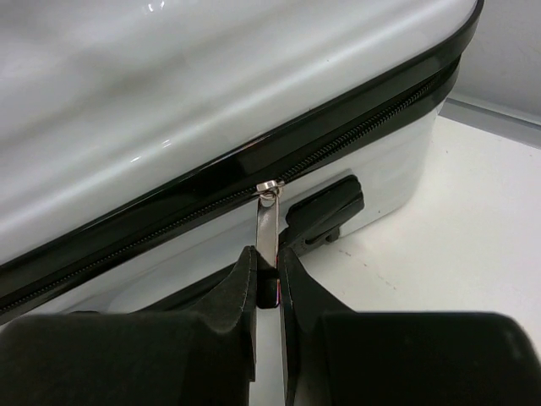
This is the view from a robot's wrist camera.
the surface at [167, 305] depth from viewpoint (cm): 20.9
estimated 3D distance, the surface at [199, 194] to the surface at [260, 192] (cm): 2.8
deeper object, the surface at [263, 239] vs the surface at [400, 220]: surface at [400, 220]
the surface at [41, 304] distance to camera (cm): 16.0
